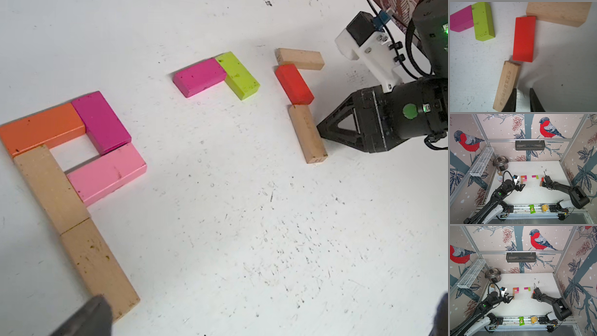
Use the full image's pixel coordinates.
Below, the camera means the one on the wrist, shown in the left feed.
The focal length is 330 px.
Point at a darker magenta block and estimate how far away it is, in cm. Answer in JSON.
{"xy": [101, 120], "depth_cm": 31.7}
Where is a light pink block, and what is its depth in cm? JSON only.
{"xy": [109, 172], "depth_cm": 29.4}
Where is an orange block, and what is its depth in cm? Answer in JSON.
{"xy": [42, 127], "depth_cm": 29.2}
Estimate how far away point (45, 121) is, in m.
0.295
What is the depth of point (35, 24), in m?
0.361
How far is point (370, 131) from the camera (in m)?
0.354
